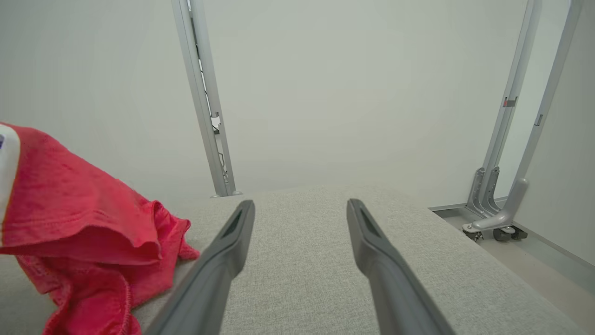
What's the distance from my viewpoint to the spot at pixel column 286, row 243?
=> 31.0 centimetres
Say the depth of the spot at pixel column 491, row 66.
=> 71.3 centimetres
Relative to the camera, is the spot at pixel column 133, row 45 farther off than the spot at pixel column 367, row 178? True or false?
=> false
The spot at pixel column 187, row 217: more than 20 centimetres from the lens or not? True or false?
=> true
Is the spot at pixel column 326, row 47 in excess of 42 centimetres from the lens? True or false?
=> true
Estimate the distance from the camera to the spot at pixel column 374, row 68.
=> 67.5 centimetres
